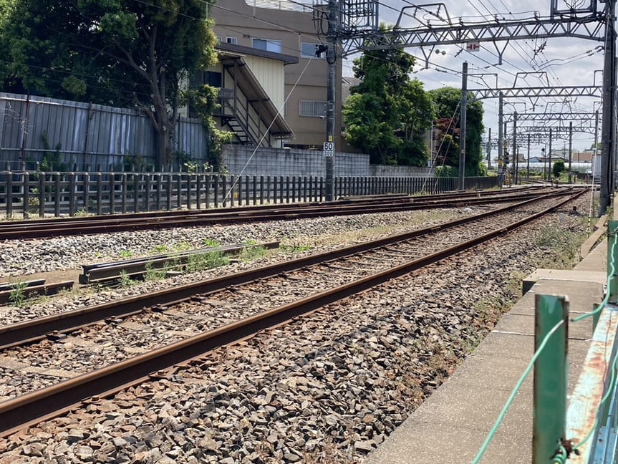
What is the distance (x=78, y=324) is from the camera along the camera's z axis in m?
7.47

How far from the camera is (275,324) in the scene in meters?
7.56

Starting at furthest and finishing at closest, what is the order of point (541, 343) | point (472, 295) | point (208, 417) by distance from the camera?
point (472, 295) > point (208, 417) > point (541, 343)

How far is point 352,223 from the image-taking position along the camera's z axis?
19871 mm

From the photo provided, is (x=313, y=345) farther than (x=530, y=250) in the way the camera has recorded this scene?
No

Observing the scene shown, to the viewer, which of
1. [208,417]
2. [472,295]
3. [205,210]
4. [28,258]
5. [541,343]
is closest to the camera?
[541,343]

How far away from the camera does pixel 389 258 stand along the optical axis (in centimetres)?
1266

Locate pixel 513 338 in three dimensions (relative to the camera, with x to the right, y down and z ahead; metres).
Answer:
(1.94, 1.01, 6.63)

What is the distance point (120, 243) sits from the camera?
14.2 meters

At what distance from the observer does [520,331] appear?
6899 millimetres

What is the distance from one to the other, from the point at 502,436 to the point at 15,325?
15.5 feet

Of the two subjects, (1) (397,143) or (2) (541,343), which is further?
(1) (397,143)

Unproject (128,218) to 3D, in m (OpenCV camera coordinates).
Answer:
(-4.55, -0.34, 18.14)

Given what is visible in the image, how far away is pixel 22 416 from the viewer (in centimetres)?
486

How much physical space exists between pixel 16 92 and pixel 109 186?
41.1ft

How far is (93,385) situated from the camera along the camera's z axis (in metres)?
5.40

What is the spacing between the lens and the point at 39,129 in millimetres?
26116

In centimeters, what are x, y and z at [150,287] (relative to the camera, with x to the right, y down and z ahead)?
(-212, 74, 961)

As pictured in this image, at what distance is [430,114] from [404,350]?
4576cm

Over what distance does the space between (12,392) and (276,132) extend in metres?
34.3

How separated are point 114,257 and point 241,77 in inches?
1008

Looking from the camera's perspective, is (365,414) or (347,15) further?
(347,15)

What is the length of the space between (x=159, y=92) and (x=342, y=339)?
84.8ft
